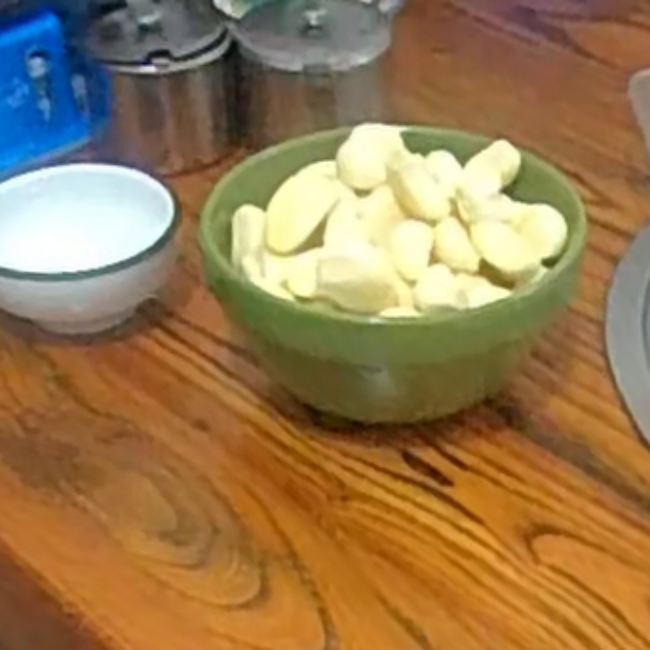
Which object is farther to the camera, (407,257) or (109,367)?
(109,367)

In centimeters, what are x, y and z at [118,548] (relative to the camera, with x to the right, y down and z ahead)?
(-7.8, 8.4, 49.1)

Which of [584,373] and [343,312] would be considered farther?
[584,373]

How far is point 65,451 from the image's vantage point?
0.543m

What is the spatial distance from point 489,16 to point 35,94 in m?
0.332

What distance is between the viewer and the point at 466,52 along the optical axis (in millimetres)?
832

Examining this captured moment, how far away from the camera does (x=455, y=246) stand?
1.692 feet

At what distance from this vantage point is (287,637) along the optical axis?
0.454 meters

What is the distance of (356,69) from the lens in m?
0.704

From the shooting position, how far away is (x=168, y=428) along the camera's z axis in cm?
55.3

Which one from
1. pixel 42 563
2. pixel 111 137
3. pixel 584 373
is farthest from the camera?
pixel 111 137

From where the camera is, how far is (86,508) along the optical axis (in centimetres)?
51.3

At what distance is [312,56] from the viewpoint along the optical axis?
705 mm

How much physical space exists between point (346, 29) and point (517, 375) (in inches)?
9.31

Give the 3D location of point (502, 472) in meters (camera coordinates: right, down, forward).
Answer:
(0.072, 0.060, 0.528)

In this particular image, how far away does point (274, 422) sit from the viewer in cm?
55.2

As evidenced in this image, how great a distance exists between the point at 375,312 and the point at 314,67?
0.253 metres

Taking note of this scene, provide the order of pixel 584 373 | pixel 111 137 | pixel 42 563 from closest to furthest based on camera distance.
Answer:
pixel 42 563, pixel 584 373, pixel 111 137

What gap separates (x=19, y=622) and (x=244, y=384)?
140mm

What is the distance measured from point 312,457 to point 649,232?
9.35 inches

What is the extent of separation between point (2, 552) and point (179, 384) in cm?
11.3

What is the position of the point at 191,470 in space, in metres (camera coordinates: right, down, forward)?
(-0.054, 0.059, 0.531)
